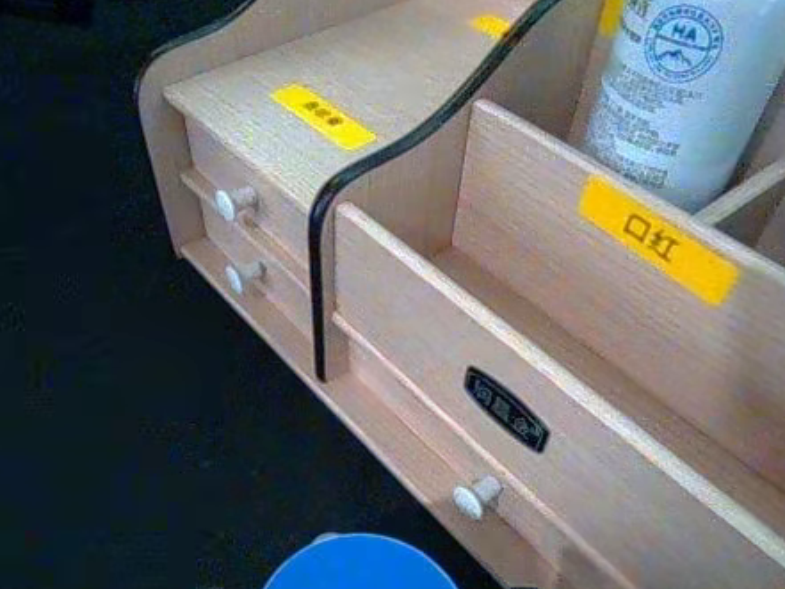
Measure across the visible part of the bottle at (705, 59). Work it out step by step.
Real span ~ 4.5 cm
Edges: (620, 18), (772, 92)
Span in the image = sqrt((772 - 620)**2 + (92 - 18)**2) = 169 px
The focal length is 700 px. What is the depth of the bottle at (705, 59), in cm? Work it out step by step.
Depth = focal length * real span / span in the image = 700 * 4.5 / 169 = 18.6 cm
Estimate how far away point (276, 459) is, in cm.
26.5
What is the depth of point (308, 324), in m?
0.28
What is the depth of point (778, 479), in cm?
19.9
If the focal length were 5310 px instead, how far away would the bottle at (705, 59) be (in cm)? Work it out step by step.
Depth = focal length * real span / span in the image = 5310 * 4.5 / 169 = 141.4 cm
